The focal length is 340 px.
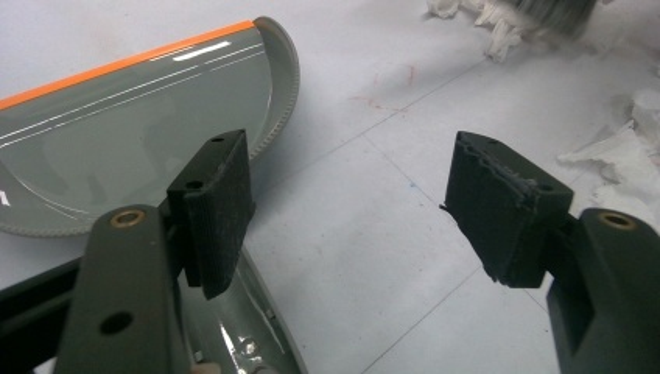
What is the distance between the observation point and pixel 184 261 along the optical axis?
0.081 meters

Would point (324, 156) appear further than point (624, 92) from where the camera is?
No

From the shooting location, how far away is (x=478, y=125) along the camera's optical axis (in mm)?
199

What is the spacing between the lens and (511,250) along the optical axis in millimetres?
80

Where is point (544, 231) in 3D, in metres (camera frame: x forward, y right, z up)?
(0.075, 0.048, -0.010)

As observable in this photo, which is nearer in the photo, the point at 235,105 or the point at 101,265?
the point at 101,265

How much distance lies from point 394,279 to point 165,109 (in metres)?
0.164

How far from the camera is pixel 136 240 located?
2.70 inches

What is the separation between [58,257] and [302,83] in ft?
0.523

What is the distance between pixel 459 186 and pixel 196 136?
0.494 ft

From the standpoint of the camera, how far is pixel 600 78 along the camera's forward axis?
0.218 metres

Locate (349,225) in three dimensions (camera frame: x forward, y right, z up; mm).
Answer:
(165, 9, -18)

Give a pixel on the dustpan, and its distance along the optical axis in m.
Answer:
(133,133), 0.194 m

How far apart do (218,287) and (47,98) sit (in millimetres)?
204

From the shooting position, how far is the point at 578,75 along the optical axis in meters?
0.220

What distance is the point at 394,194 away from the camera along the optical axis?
0.573ft

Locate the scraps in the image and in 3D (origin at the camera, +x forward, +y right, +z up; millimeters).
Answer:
[623, 147], at (184, 161, 22)

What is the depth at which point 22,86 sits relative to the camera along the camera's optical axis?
0.698 ft

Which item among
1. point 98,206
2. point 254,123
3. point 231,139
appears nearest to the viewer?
point 231,139
